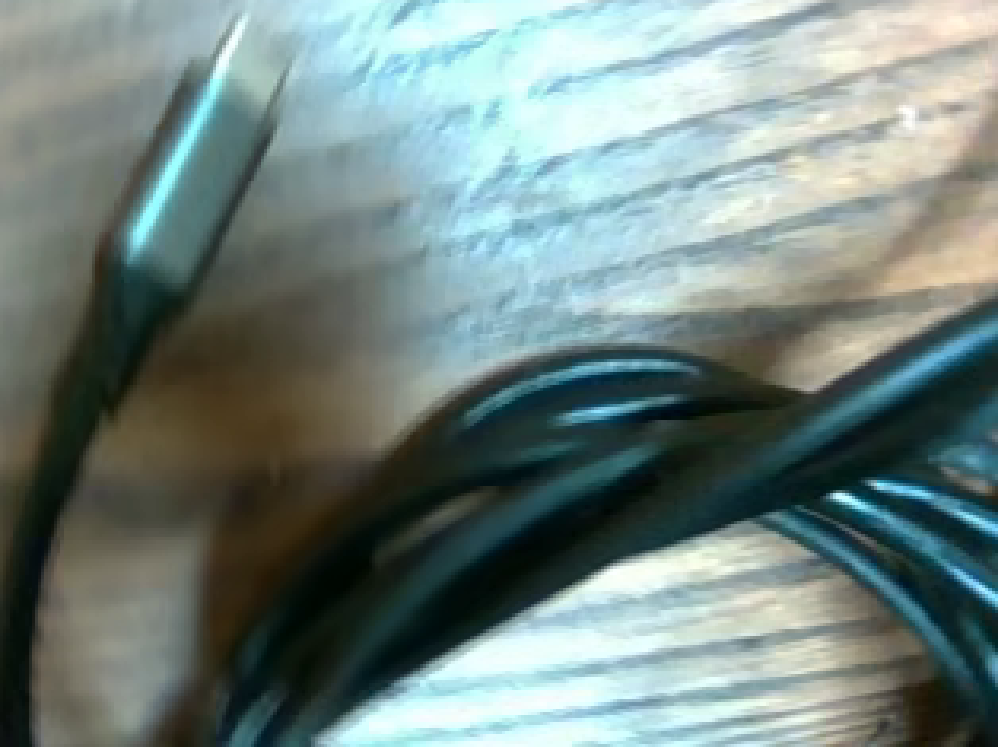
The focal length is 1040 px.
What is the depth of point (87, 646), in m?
0.123
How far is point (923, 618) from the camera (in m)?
0.115
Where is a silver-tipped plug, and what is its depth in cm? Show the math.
Pixel: (211, 144)
Edges: (143, 275), (261, 39)
Size in pixels = √((261 - 143)² + (275 - 39)²) = 264 px
Real size ≈ 2.9 cm
Distance = focal length · real size / size in pixels = 1040 · 2.9 / 264 = 11.4 cm
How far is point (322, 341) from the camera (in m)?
0.118
